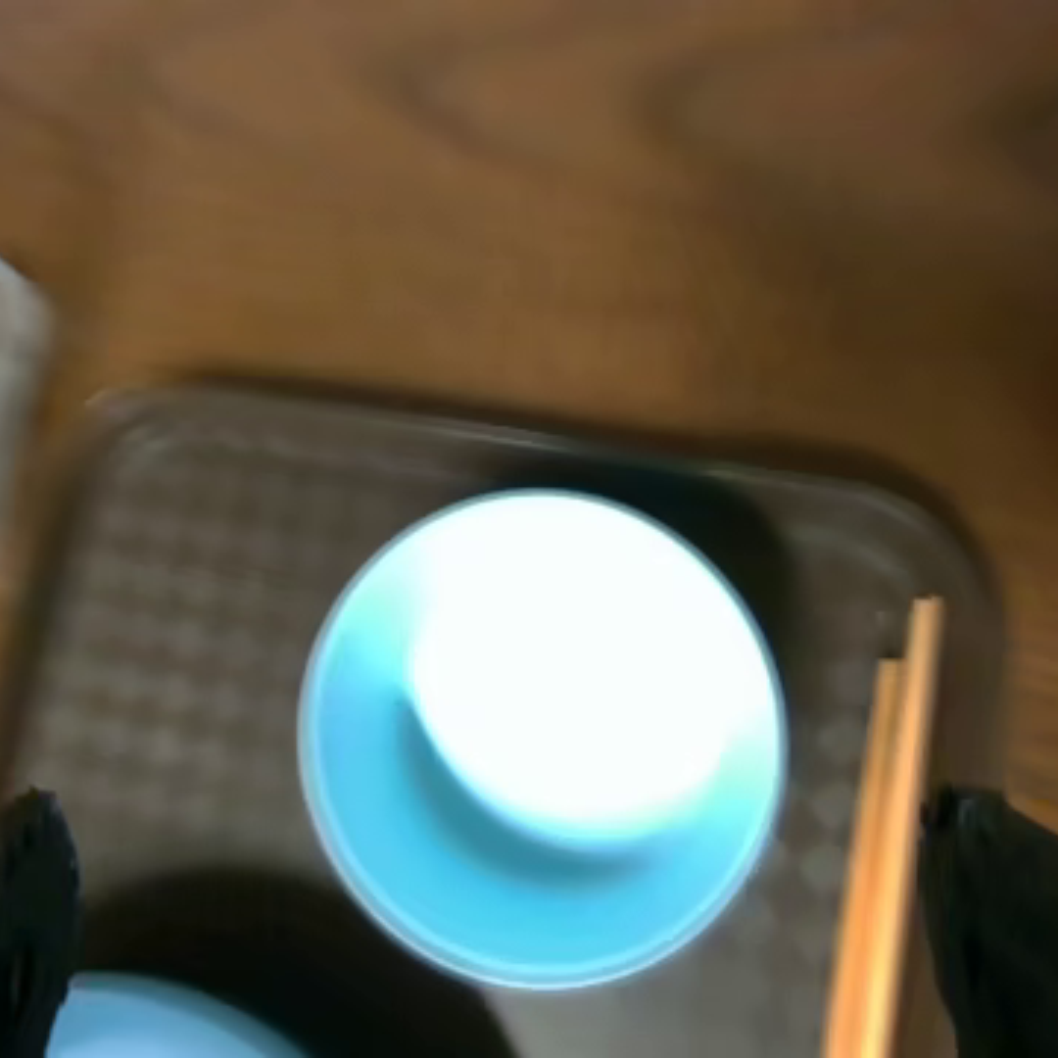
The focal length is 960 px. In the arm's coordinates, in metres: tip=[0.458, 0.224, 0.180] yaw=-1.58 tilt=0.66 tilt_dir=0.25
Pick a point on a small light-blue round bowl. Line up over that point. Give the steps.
Small light-blue round bowl: pixel (545, 739)
Where the gripper would land: (605, 780)
Error right in the picture ≈ -0.017 m
Error up in the picture ≈ 0.012 m
Picture right, in the arm's axes = (cos(yaw), sin(yaw)) = (cos(-1.58), sin(-1.58)) = (-0.009, -1.000)
Picture up, in the arm's axes = (-sin(yaw), cos(yaw)) = (1.000, -0.009)
Move = error right × picture right + error up × picture up = -0.017 × (-0.009, -1.000) + 0.012 × (1.000, -0.009) = (0.012, 0.017) m
Target = tip + move = (0.458, 0.224) + (0.012, 0.017) = (0.470, 0.241) m
Length of the move = √(0.012² + 0.017²) = 0.021 m
Lined up already (within 0.02 m)? 0.021 ≥ 0.02, so no
